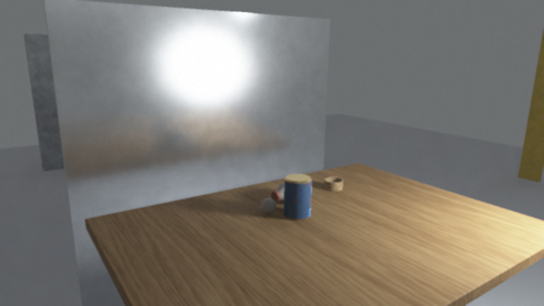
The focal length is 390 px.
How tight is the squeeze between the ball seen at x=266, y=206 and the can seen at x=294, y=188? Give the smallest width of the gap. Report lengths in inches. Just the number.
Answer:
0.9
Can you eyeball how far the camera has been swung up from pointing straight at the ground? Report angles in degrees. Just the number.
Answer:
76
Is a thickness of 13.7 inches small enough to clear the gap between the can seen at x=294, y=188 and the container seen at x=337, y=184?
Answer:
Nope.
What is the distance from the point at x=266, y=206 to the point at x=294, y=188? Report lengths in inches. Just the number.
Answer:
4.0
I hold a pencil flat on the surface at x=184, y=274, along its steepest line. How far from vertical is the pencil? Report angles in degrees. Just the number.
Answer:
90
